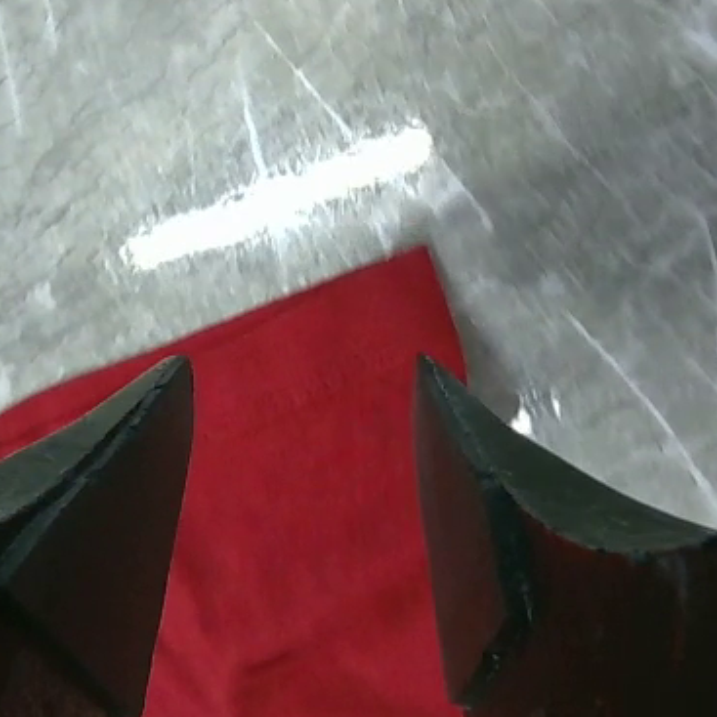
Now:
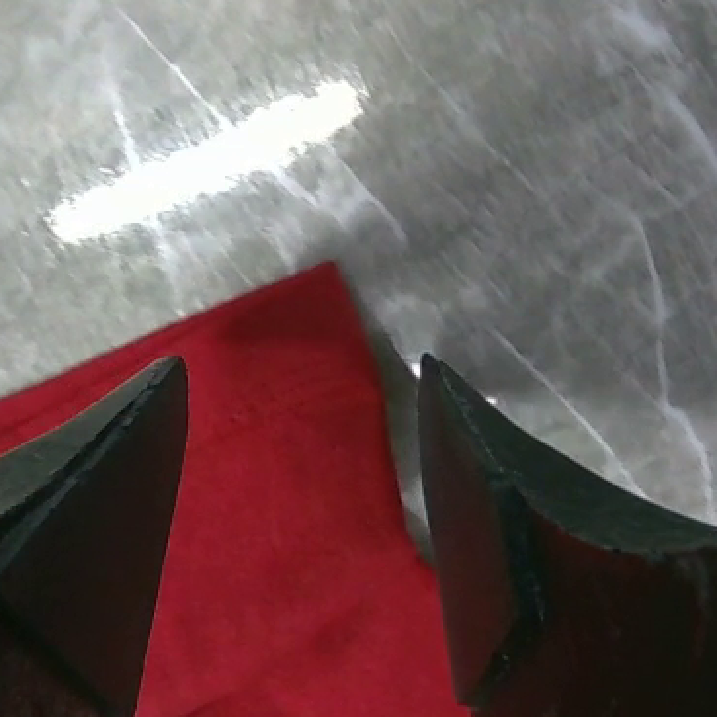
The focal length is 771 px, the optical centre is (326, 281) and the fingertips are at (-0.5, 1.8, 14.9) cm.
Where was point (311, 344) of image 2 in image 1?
[401, 320]
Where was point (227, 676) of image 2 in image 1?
[306, 625]
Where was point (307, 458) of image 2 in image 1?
[392, 422]
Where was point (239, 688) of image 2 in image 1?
[316, 637]
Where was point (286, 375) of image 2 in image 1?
[377, 347]
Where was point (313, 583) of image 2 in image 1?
[392, 538]
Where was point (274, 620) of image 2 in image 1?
[353, 572]
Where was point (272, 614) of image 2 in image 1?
[352, 567]
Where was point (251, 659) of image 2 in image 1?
[329, 609]
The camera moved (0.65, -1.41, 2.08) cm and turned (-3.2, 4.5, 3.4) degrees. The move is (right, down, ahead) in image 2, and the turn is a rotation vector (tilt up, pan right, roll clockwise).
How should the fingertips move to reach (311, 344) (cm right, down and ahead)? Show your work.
Same point in image 1: (401, 320)
Lens distortion: small
Without the rotation = (401, 320) rotated by (3.2, -4.5, -3.4) degrees = (341, 274)
Shift in y = 274 - 344 = -70 px
Pixels from centre = 274 - 281 = -7 px
Depth = (focal length · move down - pixels from centre · move ahead) / shift = (771 · (-1.41) - (-7) · 2.08) / (-70) = (-1087.11 - (-14.56)) / (-70) = -1072.55 / (-70) = 15.3 cm
Right of the camera = (x - centre x) · depth / focal length = (311 - 326) · 15.3 / 771 = -0.3 cm
Down from the camera = (y - centre y) · depth / focal length = (344 - 281) · 15.3 / 771 = 1.3 cm
From the fingertips = (right, down, depth) - fingertips = (-0.3, 1.3, 15.3) - (-0.5, 1.8, 14.9) = (0.2, -0.5, 0.4) cm
If I closed now, would that point be between the fingertips? maybe
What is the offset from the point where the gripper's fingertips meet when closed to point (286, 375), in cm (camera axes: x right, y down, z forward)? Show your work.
Same point in image 1: (377, 347)
Lens distortion: small
Without the rotation = (377, 347) rotated by (3.2, -4.5, -3.4) degrees = (319, 302)
Shift in y = 302 - 375 = -73 px
Pixels from centre = 302 - 281 = 21 px
Depth = (focal length · move down - pixels from centre · move ahead) / shift = (771 · (-1.41) - 21 · 2.08) / (-73) = (-1087.11 - 43.68) / (-73) = -1130.79 / (-73) = 15.5 cm
Right of the camera = (x - centre x) · depth / focal length = (286 - 326) · 15.5 / 771 = -0.8 cm
Down from the camera = (y - centre y) · depth / focal length = (375 - 281) · 15.5 / 771 = 1.9 cm
From the fingertips = (right, down, depth) - fingertips = (-0.8, 1.9, 15.5) - (-0.5, 1.8, 14.9) = (-0.3, 0.1, 0.6) cm
If I closed now, would that point be between the fingertips? yes
